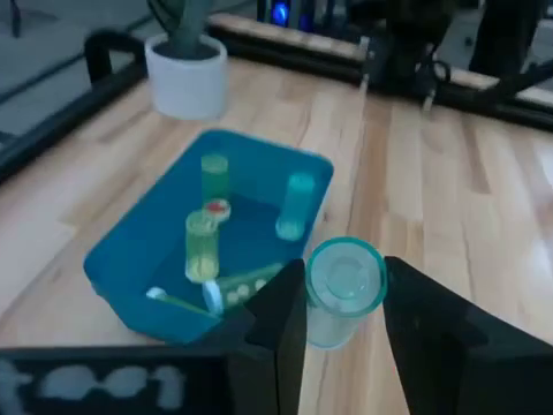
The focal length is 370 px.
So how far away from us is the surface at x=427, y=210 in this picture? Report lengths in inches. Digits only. 15.8
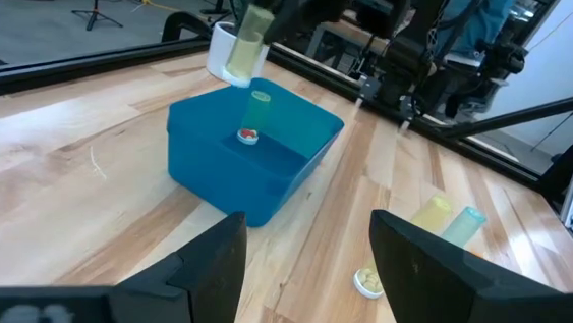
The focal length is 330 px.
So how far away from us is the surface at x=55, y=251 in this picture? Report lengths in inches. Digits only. 8.3
